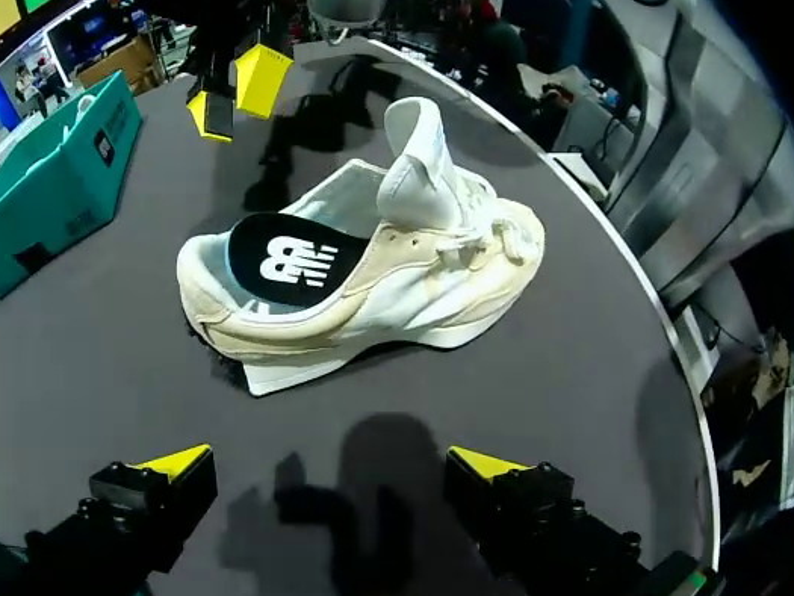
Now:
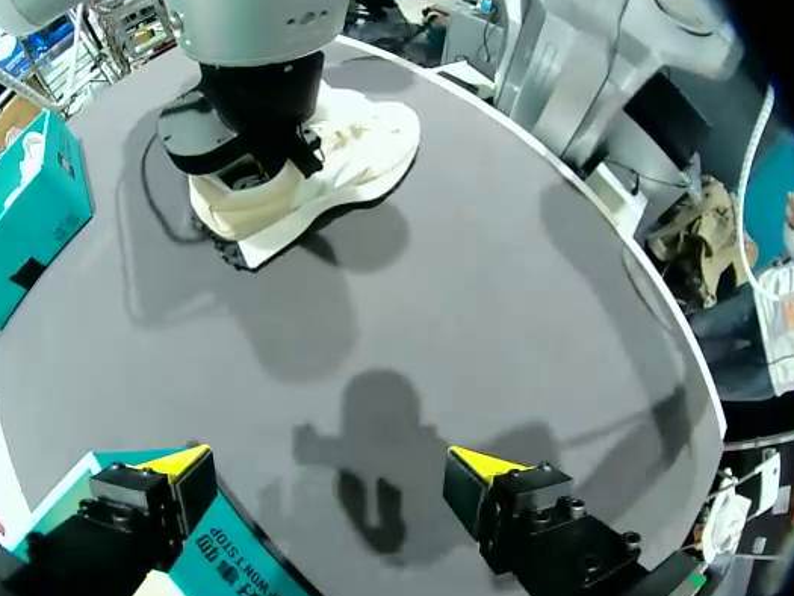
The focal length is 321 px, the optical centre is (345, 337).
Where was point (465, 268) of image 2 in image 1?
hidden
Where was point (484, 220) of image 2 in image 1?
[579, 403]
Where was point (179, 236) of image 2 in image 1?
hidden
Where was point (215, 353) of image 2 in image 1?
hidden
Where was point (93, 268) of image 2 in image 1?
[91, 287]
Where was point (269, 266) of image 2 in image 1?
[280, 395]
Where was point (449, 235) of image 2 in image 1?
[532, 420]
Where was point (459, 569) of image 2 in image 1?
out of view
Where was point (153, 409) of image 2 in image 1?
hidden
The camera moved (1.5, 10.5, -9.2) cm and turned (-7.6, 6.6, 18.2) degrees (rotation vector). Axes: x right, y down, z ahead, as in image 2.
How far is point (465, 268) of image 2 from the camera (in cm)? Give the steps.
Same point in image 1: hidden, so can't triangulate
Estimated depth ≈ 32.1 cm
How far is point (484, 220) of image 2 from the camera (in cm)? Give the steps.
Same point in image 1: (579, 403)
Lens distortion: too large to triangulate
Estimated depth ≈ 33.7 cm
